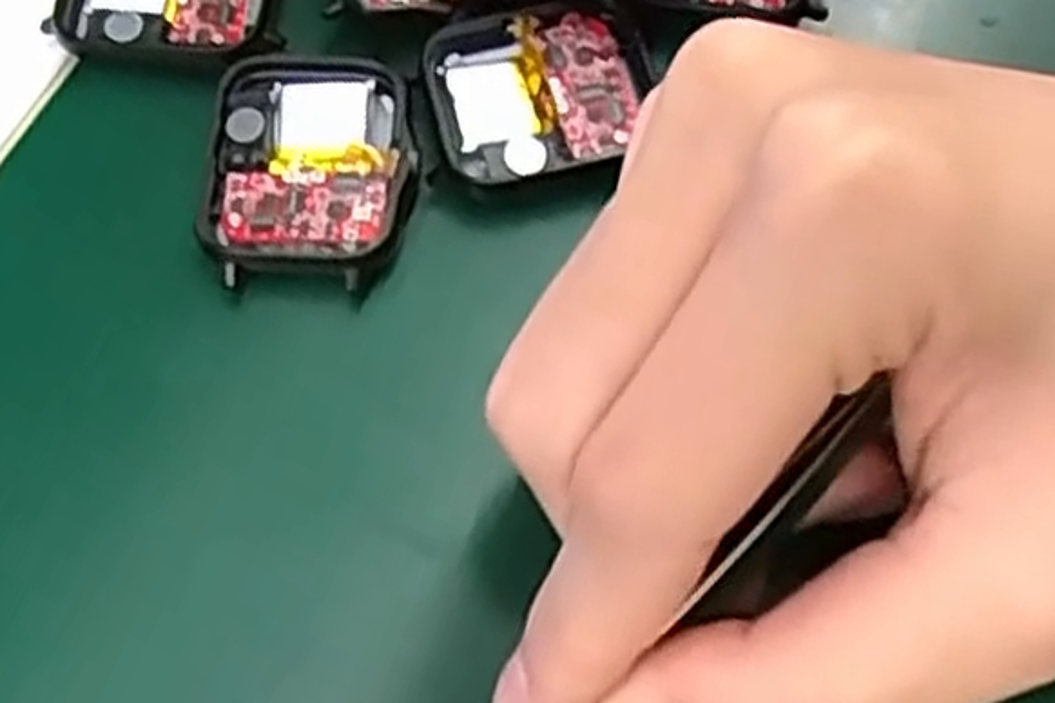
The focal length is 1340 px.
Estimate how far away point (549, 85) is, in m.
0.25
